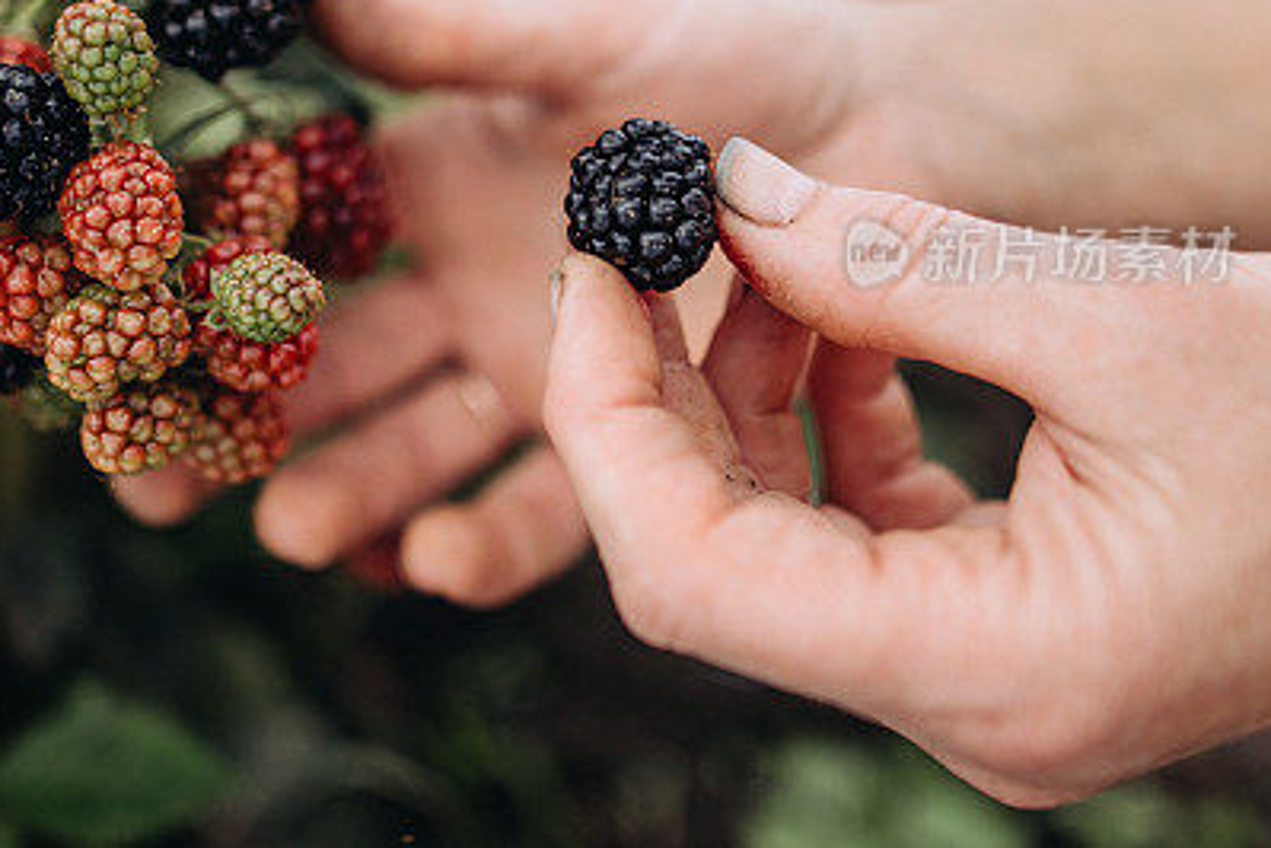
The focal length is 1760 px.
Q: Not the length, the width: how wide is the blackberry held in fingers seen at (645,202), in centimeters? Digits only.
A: 2.0
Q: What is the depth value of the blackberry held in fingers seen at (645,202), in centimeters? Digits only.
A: 20.5
